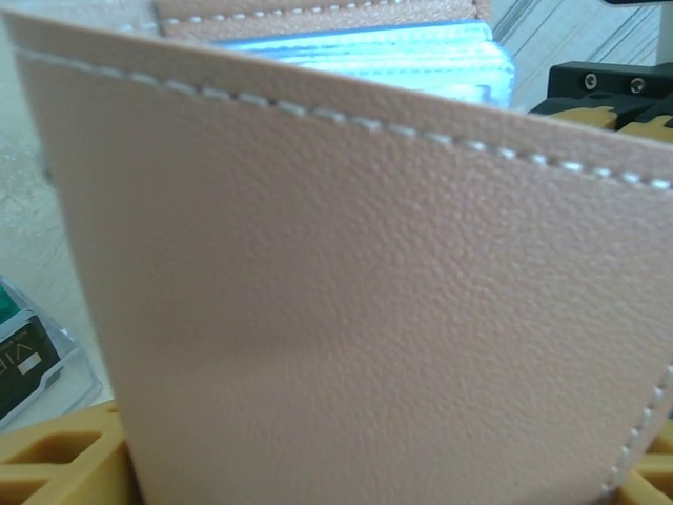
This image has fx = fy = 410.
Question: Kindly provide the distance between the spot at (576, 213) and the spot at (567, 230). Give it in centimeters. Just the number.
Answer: 0.2

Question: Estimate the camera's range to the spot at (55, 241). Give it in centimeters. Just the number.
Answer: 30.0

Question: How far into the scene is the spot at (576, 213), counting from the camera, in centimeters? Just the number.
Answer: 4.0

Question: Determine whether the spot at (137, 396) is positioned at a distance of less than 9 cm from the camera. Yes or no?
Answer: Yes.

